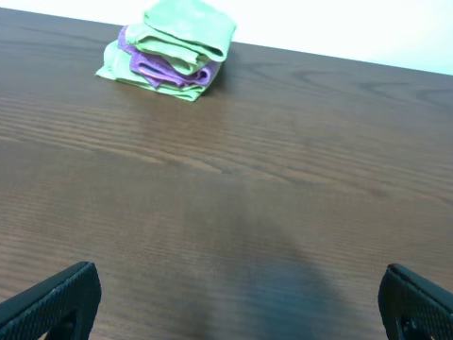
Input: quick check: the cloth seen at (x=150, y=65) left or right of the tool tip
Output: left
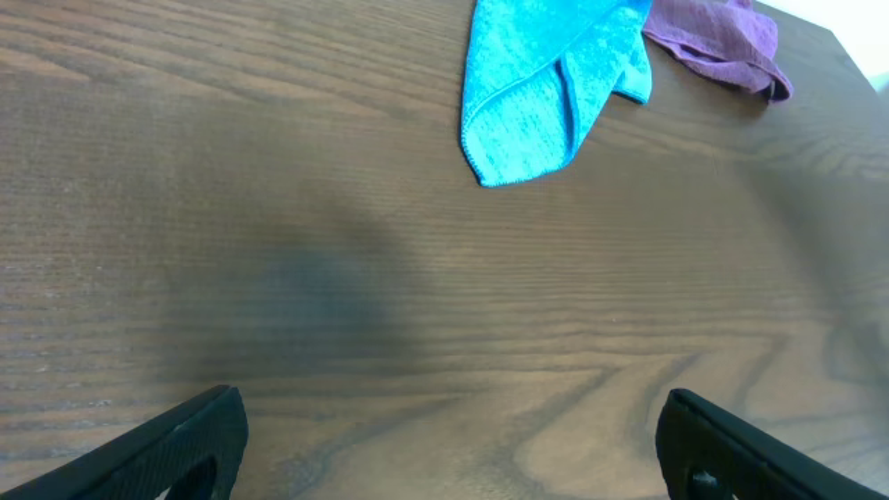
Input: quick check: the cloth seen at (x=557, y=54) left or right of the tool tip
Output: right
